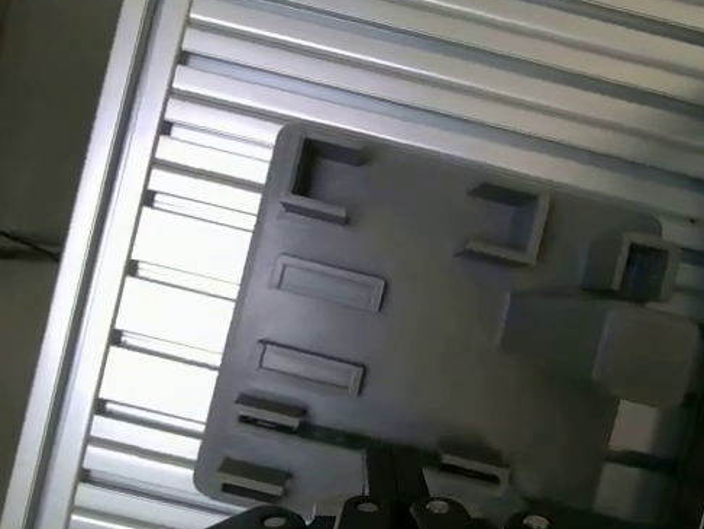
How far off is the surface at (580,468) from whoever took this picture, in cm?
31.1 cm
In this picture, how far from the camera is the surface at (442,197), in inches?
12.3 in
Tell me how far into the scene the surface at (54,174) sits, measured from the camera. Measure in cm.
111.4 cm
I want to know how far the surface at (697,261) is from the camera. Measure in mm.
320 mm
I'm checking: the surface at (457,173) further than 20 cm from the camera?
Yes
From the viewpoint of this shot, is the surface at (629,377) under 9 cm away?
No
